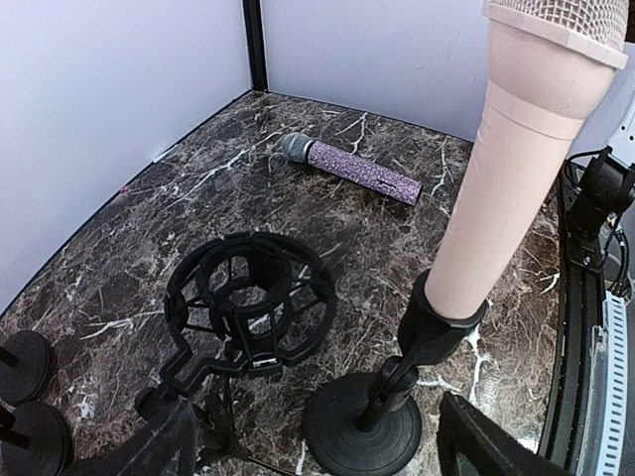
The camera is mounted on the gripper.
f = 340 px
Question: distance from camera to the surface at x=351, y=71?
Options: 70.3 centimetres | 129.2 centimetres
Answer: 70.3 centimetres

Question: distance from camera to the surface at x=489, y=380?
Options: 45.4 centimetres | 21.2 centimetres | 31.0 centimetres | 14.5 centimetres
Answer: 31.0 centimetres

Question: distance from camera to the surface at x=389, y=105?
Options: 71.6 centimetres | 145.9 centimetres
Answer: 71.6 centimetres

